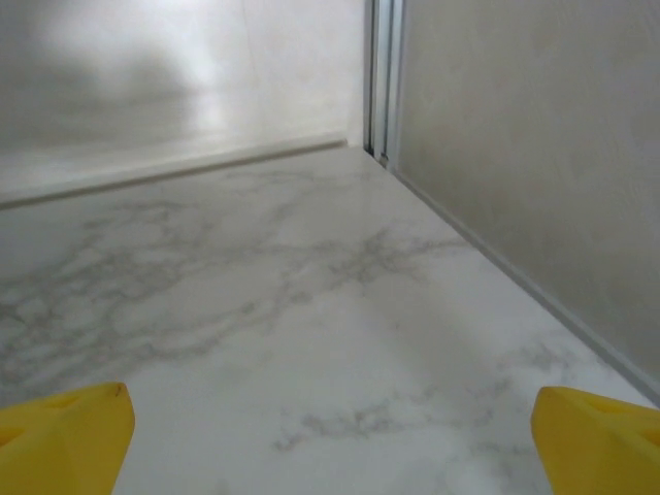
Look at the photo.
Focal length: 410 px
Question: Please report the distance between the lens and the spot at (319, 94).
Answer: 50 cm

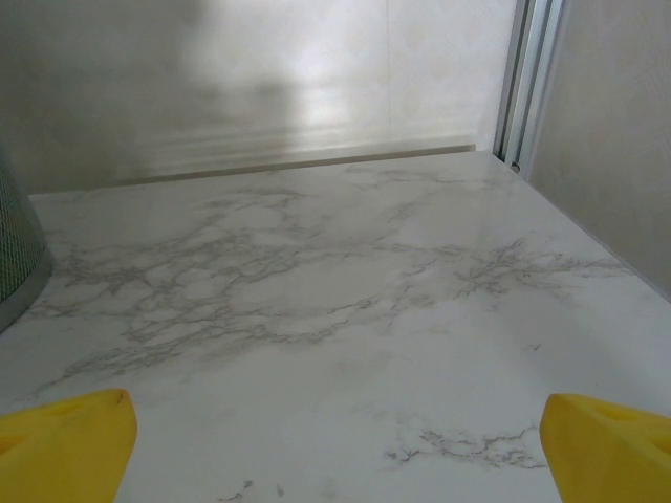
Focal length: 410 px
Question: Please report the distance between the lens and the spot at (118, 375).
Answer: 24 cm

